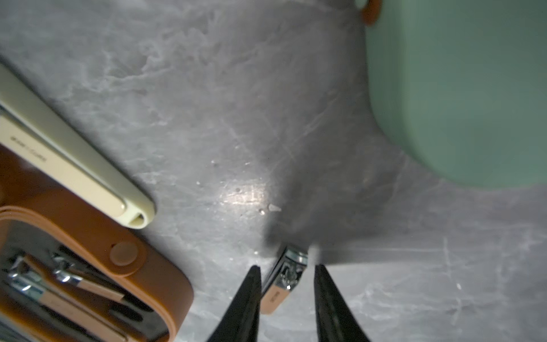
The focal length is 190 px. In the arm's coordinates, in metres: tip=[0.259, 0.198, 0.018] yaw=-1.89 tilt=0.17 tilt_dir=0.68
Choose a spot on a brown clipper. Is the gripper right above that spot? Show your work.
Brown clipper: pixel (278, 293)
Spot straight below the gripper: (280, 261)
Error right in the picture ≈ 0.000 m
Error up in the picture ≈ -0.020 m
Picture right, in the arm's axes = (cos(yaw), sin(yaw)) = (cos(-1.89), sin(-1.89)) = (-0.314, -0.949)
Picture up, in the arm's axes = (-sin(yaw), cos(yaw)) = (0.949, -0.314)
Move = error right × picture right + error up × picture up = 0.000 × (-0.314, -0.949) + (-0.020) × (0.949, -0.314) = (-0.019, 0.006) m
Target = tip + move = (0.259, 0.198) + (-0.019, 0.006) = (0.240, 0.204) m
Distance to move = √((-0.019)² + 0.006²) = 0.01992 m
Lined up (within 0.02 m)? 0.01992 < 0.02, so yes
